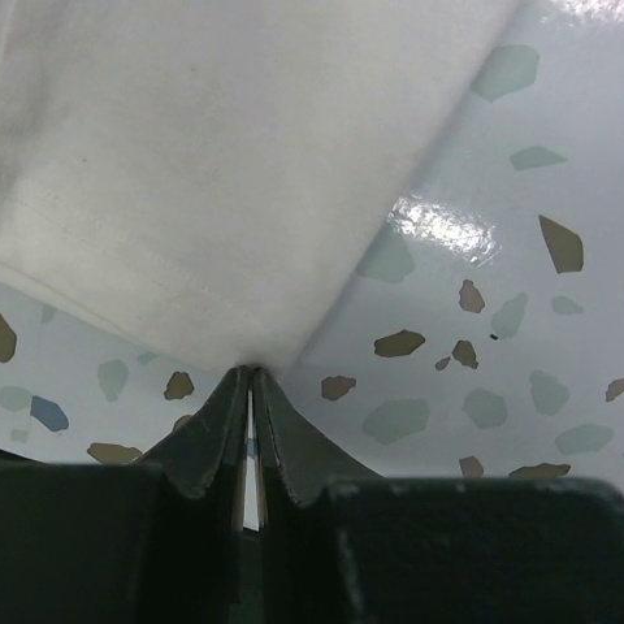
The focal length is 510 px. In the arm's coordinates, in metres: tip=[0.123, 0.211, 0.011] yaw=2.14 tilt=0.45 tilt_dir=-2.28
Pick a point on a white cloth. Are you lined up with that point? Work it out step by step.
White cloth: at (181, 172)
Going straight down, the gripper lands at: (250, 375)
Gap right in the picture ≈ -0.017 m
Gap up in the picture ≈ 0.059 m
Picture right, in the arm's axes = (cos(yaw), sin(yaw)) = (cos(2.14), sin(2.14)) = (-0.539, 0.842)
Picture up, in the arm's axes = (-sin(yaw), cos(yaw)) = (-0.842, -0.539)
Move = gap right * picture right + gap up * picture up = -0.017 * (-0.539, 0.842) + 0.059 * (-0.842, -0.539) = (-0.041, -0.046) m
Target = tip + move = (0.123, 0.211) + (-0.041, -0.046) = (0.082, 0.165) m
Length of the move = sqrt((-0.041)^2 + (-0.046)^2) = 0.062 m
Lined up (within 0.02 m)? 0.062 >= 0.02, so no
